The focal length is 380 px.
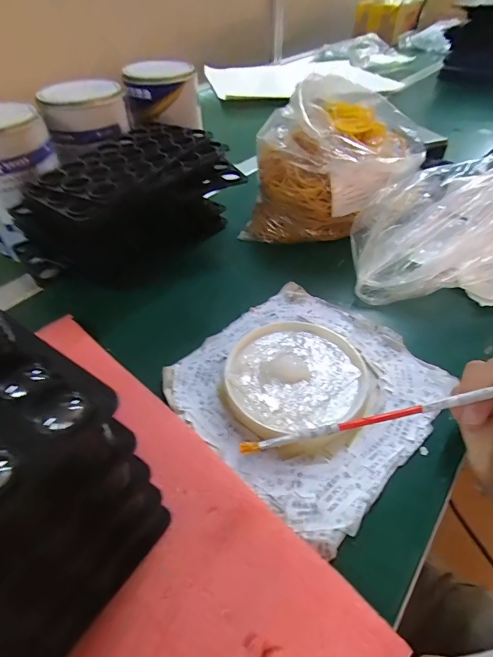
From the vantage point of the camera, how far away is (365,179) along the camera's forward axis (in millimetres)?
423

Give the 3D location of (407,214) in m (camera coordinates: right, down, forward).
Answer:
(0.191, -0.135, 0.444)

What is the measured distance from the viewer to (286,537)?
24.0cm

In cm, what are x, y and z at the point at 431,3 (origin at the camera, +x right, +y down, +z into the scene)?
(61.8, -108.7, 125.1)

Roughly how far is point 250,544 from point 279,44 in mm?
1468

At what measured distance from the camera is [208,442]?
297mm

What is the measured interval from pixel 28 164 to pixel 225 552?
0.430m

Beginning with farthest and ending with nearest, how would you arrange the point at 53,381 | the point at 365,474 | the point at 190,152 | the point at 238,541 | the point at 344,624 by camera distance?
the point at 190,152, the point at 365,474, the point at 238,541, the point at 344,624, the point at 53,381

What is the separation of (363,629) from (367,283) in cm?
30.5

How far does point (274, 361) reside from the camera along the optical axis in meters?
0.333

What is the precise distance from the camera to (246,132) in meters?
0.981

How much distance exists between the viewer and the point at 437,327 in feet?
1.324

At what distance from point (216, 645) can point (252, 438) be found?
12.7cm

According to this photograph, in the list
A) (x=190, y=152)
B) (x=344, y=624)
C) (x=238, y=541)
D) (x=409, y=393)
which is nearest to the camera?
(x=344, y=624)

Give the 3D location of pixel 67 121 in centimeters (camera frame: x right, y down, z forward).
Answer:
(-22.4, -25.9, 46.8)

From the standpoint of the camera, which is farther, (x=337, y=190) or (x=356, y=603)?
(x=337, y=190)

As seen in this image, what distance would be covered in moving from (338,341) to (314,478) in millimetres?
128

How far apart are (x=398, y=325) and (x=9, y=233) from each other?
458 millimetres

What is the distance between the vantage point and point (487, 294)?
0.403 metres

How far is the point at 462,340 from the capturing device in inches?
15.54

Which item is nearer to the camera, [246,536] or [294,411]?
[246,536]

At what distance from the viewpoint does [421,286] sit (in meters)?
0.393

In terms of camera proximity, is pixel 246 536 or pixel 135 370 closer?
pixel 246 536
